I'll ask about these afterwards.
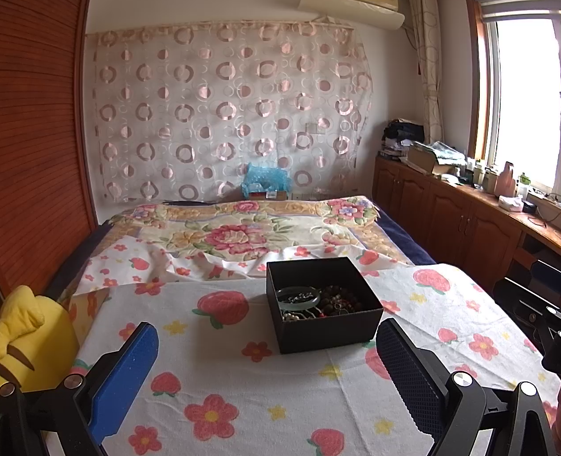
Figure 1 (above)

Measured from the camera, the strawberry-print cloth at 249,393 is 25.1 cm away.
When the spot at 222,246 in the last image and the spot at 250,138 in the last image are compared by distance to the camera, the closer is the spot at 222,246 in the last image.
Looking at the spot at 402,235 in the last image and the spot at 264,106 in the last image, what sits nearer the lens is the spot at 402,235 in the last image.
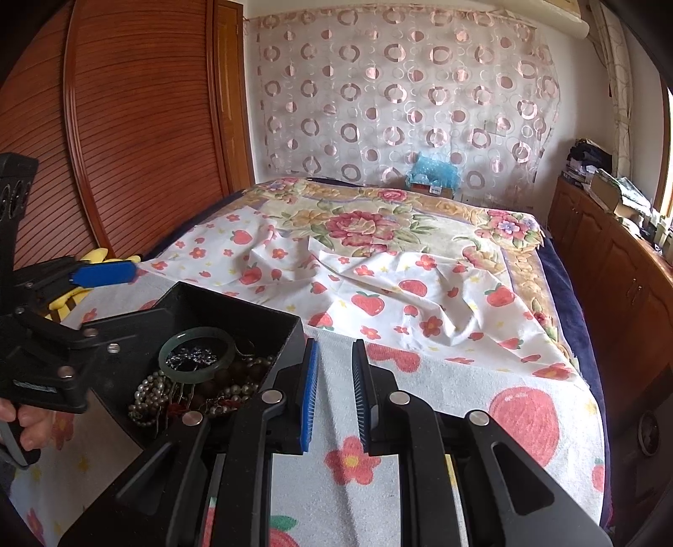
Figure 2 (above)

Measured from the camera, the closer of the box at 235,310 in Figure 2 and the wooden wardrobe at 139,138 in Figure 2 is the box.
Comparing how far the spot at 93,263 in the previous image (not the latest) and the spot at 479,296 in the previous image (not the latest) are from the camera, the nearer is the spot at 479,296 in the previous image (not the latest).
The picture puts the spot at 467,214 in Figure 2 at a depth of 101.7 cm.
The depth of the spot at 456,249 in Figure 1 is 141.6 cm.
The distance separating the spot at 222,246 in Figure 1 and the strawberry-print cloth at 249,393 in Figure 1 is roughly 89.3 cm.
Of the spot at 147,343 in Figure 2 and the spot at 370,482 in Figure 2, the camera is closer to the spot at 370,482 in Figure 2.
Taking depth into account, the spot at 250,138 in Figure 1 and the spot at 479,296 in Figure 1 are 195.6 cm apart.
